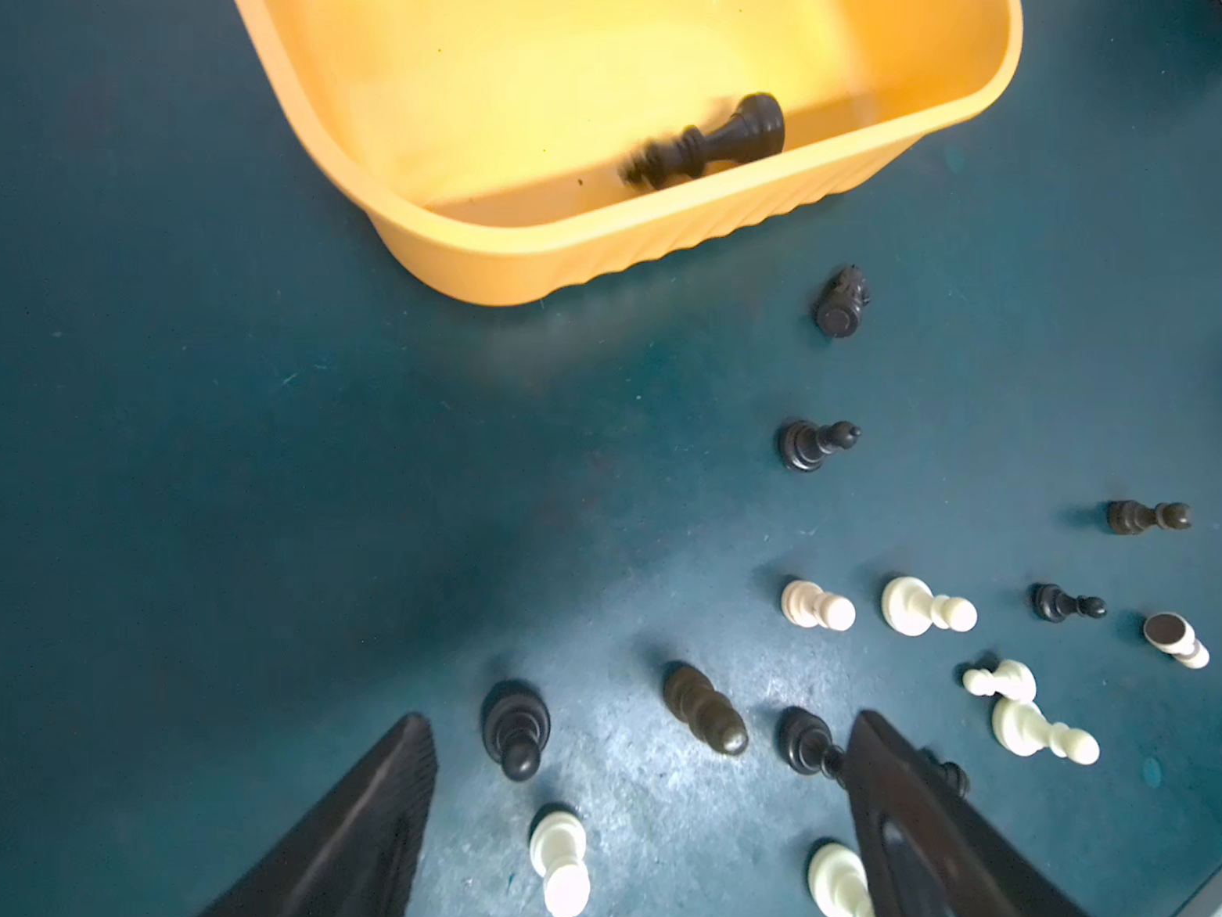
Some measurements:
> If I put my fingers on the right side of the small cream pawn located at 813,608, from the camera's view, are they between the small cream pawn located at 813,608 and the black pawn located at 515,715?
no
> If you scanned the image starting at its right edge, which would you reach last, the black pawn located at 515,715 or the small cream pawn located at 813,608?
the black pawn
